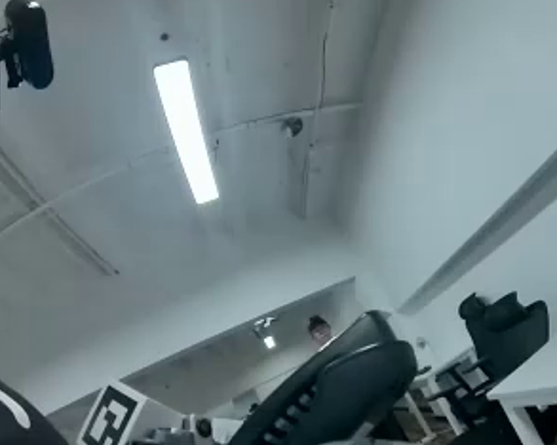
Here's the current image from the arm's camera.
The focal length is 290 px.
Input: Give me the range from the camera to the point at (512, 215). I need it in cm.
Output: Around 129.7 cm.
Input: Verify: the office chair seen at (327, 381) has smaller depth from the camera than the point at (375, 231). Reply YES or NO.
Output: YES
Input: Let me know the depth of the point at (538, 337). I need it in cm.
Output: 86.4 cm or so.
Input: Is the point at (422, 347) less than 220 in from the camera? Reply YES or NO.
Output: YES
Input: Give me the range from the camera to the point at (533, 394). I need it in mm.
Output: Its depth is about 464 mm.
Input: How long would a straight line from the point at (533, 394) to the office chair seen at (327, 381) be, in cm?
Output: Straight line: 78.3 cm.
